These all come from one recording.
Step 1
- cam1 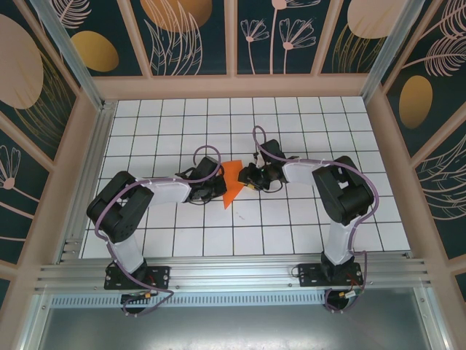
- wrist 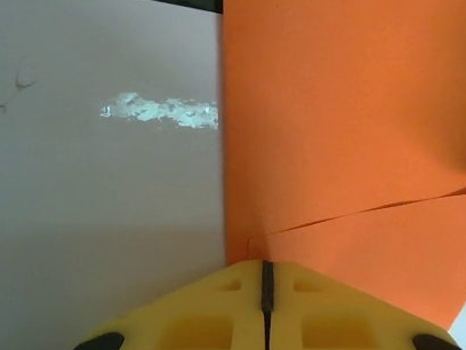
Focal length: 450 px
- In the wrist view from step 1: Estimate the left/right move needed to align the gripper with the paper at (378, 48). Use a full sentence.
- To line the gripper up with the paper at (378, 48), it needs to move 1.0 inches right.
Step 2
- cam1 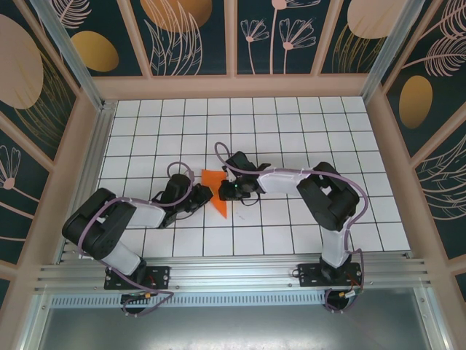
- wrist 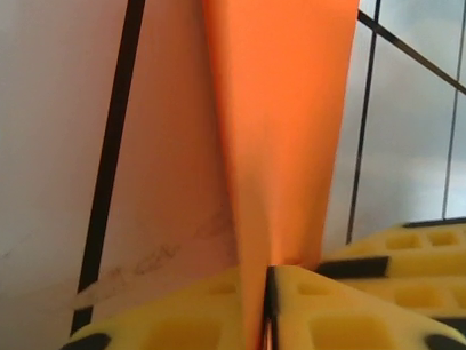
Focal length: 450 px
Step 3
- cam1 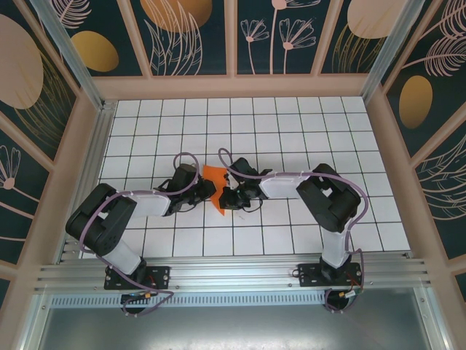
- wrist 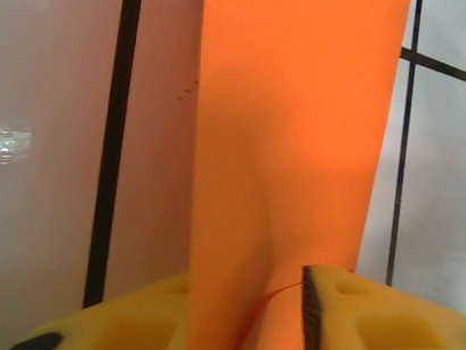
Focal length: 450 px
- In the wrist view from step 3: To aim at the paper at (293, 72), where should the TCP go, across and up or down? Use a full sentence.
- Lining the jaws up with the paper at (293, 72) requires a translation of 0.2 inches right and 1.4 inches up.
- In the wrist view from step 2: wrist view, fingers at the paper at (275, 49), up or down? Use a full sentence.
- In the gripper's camera frame, the direction toward the paper at (275, 49) is up.
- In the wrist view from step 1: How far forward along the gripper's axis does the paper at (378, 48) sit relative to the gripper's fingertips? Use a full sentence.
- Along the gripper's pointing direction, the paper at (378, 48) lies ahead of the fingertips by 1.2 inches.
